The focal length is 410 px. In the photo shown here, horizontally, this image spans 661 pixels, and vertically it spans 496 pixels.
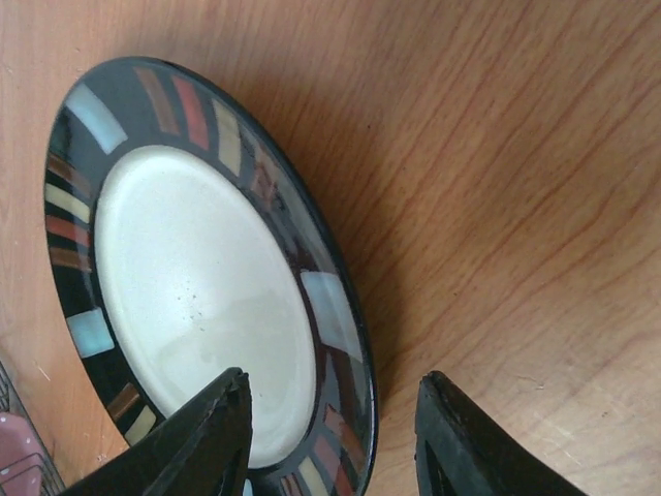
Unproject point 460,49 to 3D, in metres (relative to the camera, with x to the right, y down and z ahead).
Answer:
(0.035, -0.053, 0.108)

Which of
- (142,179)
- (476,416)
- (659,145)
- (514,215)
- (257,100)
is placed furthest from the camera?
(142,179)

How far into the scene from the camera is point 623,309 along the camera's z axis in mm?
101

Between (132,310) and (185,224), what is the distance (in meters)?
0.086

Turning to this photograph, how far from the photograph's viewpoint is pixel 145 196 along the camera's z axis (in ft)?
0.631

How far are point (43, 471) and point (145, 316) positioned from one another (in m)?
0.391

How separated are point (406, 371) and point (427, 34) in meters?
0.108

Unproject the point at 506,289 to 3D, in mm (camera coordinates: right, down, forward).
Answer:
(51, 13, 117)

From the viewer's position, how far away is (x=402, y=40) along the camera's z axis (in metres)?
0.116

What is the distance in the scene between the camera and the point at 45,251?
0.316 meters

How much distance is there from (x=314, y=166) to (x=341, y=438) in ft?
0.319

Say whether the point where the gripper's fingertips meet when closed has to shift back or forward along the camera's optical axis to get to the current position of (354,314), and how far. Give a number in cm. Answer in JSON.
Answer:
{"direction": "forward", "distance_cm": 2.0}

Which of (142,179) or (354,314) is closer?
(354,314)

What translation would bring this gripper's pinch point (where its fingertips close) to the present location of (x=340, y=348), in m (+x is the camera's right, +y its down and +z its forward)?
(0.002, 0.000, 0.035)

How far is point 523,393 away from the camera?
0.121 meters

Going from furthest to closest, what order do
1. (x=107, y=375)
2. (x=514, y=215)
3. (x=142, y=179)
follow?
(x=107, y=375), (x=142, y=179), (x=514, y=215)

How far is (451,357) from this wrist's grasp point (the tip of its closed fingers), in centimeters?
5.3

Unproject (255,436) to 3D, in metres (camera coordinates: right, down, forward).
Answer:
(-0.035, 0.089, 0.188)

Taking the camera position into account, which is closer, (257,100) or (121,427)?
(257,100)

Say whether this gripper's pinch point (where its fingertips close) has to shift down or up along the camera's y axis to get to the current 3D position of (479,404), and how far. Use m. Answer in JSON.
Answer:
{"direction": "down", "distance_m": 0.019}

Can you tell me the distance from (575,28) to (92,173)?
8.25 inches

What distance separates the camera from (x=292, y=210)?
0.400 feet

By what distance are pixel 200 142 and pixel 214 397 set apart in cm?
10.3

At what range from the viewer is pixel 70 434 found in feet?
1.310

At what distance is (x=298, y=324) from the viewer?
150mm

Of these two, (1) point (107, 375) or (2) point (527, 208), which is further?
(1) point (107, 375)

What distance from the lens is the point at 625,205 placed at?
0.312 ft
